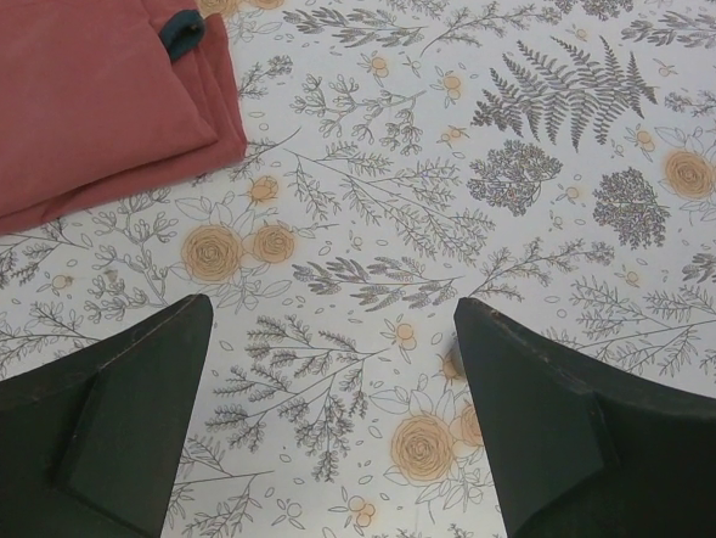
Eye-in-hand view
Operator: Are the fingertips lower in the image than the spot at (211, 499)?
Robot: nope
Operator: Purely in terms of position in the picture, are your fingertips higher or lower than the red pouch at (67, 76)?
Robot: lower
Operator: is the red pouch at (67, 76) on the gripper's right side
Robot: nope
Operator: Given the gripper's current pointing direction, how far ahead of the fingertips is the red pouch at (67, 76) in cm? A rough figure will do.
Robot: 20 centimeters
